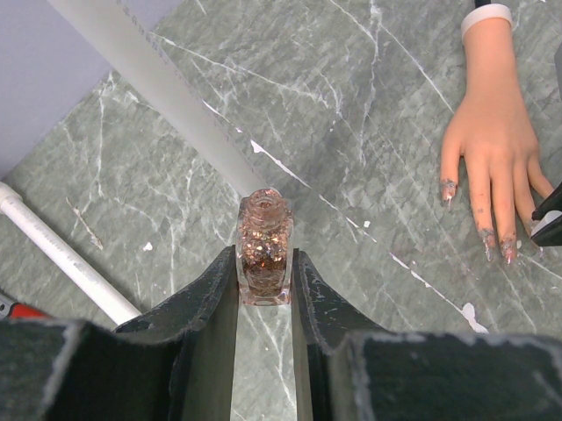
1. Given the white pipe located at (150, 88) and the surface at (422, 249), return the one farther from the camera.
The surface at (422, 249)
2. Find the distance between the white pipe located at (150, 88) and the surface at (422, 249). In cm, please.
29.2 centimeters
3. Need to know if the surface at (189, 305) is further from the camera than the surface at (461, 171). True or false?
False
